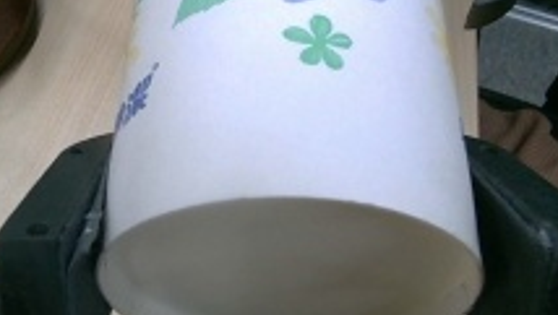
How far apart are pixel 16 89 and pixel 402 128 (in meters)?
0.173

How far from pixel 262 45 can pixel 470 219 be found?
3.2 centimetres

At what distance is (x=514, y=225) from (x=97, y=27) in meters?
0.191

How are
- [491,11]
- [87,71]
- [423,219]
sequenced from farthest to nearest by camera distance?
[87,71] > [491,11] > [423,219]

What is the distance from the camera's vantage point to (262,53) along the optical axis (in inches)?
2.51

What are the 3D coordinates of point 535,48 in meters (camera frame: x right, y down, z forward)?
(0.547, -0.236, 1.261)

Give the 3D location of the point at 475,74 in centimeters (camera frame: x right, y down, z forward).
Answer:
(8.5, -3.7, 25.6)

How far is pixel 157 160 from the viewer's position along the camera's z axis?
0.063 m

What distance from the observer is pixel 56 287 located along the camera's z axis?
0.210 ft

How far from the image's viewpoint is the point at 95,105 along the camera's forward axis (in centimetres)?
20.3

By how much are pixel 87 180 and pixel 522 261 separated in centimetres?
5.5

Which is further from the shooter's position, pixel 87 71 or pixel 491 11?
pixel 87 71

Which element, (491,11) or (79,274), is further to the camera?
(491,11)

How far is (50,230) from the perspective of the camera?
0.064 meters

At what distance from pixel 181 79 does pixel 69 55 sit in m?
0.163

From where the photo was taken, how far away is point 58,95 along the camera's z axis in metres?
0.201

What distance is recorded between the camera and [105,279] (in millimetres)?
74

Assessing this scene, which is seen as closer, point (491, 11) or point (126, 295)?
point (126, 295)

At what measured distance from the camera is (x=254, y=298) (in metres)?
0.079

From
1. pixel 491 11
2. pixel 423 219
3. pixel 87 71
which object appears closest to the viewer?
pixel 423 219

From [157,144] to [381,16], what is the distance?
0.031m

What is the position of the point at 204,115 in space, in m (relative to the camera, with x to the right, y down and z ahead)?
(-0.008, -0.005, 0.062)

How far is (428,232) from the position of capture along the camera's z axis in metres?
0.063
